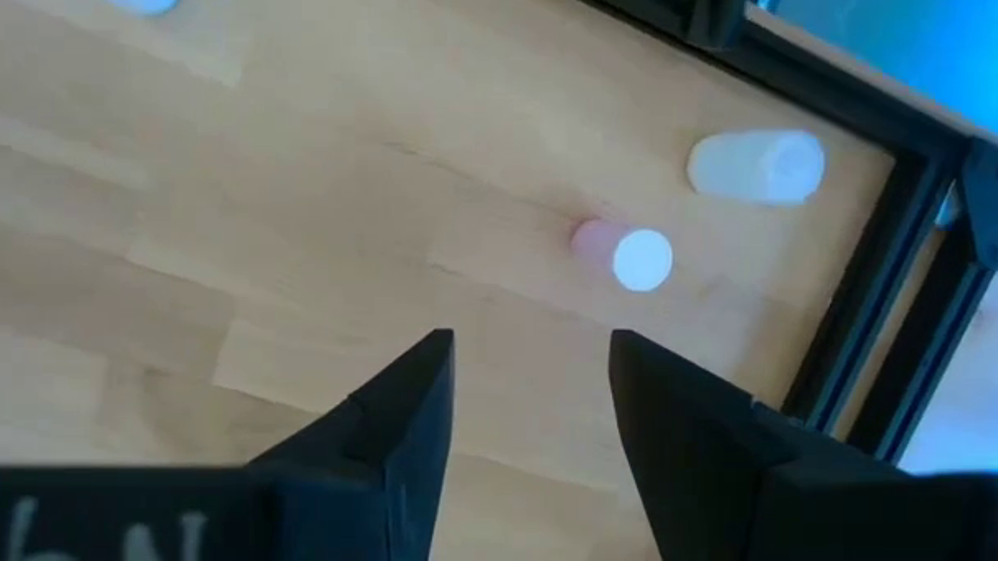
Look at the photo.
Q: I need to point straight at the white bottle located at (759, 164). How much left/right, how much up/down in cm?
A: right by 11.2 centimetres; up by 1.2 centimetres
Q: In this image, how far are the gripper's fingertips from the pink medicine bottle located at (622, 254) in cm?
A: about 13.2 centimetres
Q: fingertips to the white bottle located at (759, 164), forward component along the gripper's pointing direction only in cm?
A: about 14.1 centimetres
